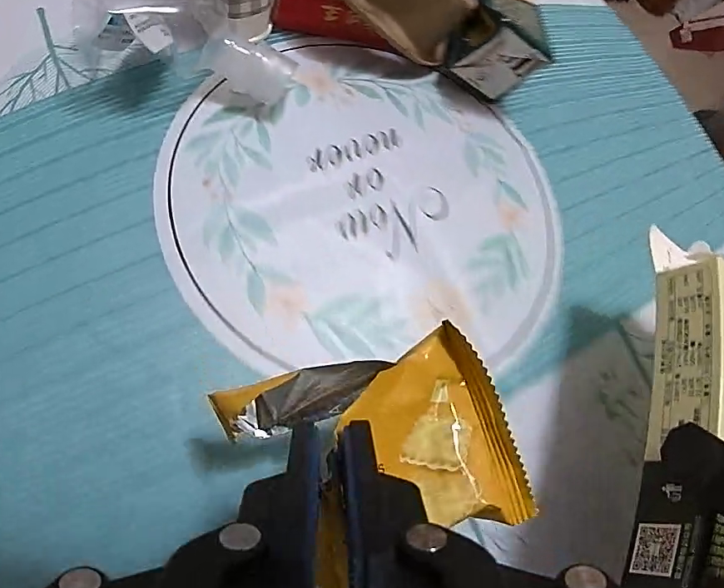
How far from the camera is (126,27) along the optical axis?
0.185 metres

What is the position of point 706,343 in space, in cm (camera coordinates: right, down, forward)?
(12.3, 1.6, 15.2)

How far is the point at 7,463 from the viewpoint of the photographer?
15.6 cm

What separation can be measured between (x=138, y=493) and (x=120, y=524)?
0.048 ft

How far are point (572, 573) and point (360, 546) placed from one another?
0.034 meters

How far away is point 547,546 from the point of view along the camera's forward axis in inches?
7.91

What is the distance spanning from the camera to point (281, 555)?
0.072 meters

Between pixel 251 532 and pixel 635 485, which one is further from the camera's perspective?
pixel 635 485

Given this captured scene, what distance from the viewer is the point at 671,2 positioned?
1.713m

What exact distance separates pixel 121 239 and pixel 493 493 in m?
0.173

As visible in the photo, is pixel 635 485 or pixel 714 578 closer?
pixel 714 578

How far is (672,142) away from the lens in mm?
326

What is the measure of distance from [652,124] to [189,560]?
1.298 feet

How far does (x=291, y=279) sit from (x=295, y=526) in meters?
0.143

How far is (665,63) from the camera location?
1.600 metres

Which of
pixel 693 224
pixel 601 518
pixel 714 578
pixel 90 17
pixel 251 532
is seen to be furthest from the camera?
pixel 693 224

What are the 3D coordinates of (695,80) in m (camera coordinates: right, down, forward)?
(1.387, -0.879, 1.648)

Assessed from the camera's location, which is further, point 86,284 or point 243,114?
point 243,114

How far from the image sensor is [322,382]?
14.5 cm

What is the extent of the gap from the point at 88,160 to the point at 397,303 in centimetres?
15.5

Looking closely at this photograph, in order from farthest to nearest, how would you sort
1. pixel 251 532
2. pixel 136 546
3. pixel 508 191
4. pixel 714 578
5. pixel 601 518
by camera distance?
pixel 508 191 → pixel 601 518 → pixel 136 546 → pixel 714 578 → pixel 251 532

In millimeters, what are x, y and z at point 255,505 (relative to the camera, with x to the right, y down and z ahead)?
(-18, 37, 84)

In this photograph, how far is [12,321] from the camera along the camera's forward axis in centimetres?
17.5
